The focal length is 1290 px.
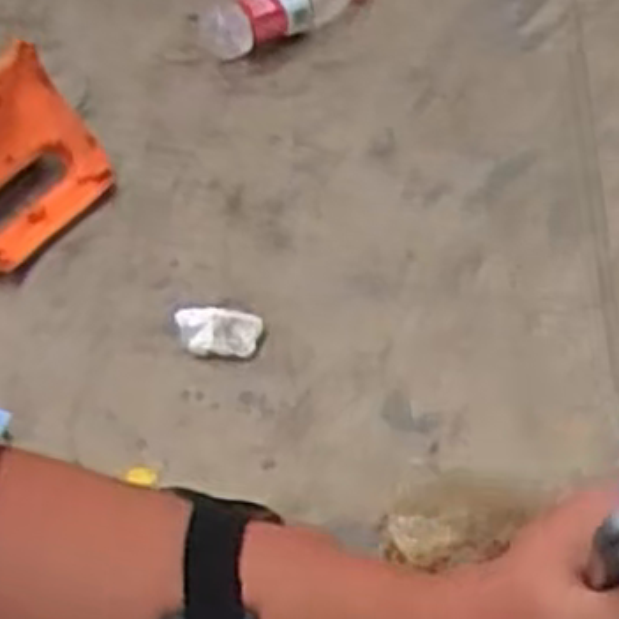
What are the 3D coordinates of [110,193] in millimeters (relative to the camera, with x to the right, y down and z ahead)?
(-216, -126, 1428)

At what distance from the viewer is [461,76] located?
1.494 metres

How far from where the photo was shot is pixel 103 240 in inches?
54.89

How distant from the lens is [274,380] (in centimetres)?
123.8

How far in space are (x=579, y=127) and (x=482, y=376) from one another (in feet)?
1.187

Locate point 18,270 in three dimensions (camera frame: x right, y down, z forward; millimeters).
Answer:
(-297, -39, 1345)

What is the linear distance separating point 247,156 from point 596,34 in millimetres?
447

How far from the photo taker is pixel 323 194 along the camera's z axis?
4.666ft

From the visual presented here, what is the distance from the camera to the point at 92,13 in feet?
5.296

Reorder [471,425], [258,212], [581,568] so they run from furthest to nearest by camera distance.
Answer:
1. [258,212]
2. [471,425]
3. [581,568]

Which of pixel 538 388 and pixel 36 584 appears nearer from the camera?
pixel 36 584

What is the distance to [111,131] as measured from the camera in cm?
155.2

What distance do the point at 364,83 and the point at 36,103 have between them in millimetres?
374

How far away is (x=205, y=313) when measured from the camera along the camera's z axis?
1.264 m

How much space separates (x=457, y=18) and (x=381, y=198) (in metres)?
0.339

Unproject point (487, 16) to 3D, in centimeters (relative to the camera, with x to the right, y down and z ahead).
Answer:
(22.0, -36.1, 159.9)

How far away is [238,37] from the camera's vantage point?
60.08 inches

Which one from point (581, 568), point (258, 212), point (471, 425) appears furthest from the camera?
point (258, 212)

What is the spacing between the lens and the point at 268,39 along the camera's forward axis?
5.057 ft

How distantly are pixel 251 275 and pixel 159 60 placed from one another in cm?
36.6

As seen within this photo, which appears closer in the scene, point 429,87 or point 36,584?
point 36,584

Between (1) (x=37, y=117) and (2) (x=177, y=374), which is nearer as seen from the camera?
(2) (x=177, y=374)

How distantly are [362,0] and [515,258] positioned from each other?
458 millimetres
